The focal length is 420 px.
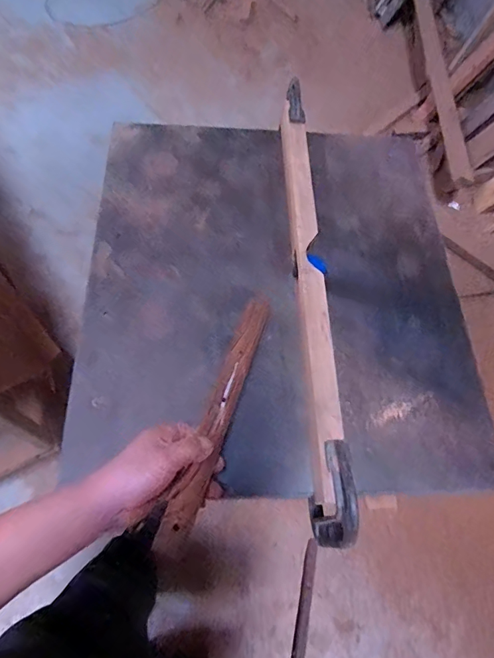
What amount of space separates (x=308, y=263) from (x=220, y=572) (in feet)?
3.158

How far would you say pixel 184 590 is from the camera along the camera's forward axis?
3.777 ft

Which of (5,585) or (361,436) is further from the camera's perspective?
(361,436)

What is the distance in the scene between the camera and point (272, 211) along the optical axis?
0.736m

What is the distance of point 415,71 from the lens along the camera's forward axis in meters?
2.062

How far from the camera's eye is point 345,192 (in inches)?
28.99

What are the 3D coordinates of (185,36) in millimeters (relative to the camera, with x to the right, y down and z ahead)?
(-297, -1415, 2056)

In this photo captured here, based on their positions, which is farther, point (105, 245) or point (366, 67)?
point (366, 67)

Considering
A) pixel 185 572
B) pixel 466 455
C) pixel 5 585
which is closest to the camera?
pixel 5 585

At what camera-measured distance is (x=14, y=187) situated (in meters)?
1.726

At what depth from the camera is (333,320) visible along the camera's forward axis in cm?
63.4

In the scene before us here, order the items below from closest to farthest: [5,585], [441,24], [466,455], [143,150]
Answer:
[5,585] < [466,455] < [143,150] < [441,24]

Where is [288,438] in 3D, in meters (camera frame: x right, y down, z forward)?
(0.054, 0.142, 0.554)

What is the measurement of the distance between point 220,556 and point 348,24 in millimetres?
2527

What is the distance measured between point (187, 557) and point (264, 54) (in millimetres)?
2136

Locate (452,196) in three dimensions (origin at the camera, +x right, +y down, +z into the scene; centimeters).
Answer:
(83.4, -53.7, 172.4)

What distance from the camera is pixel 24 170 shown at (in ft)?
5.810

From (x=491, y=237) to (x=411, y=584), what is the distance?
1275 mm

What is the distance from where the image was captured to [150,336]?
599mm

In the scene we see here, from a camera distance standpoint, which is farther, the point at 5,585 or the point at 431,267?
the point at 431,267

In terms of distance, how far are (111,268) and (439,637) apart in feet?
4.131

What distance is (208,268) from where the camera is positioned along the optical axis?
26.15 inches

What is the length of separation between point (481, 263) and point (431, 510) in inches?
38.21
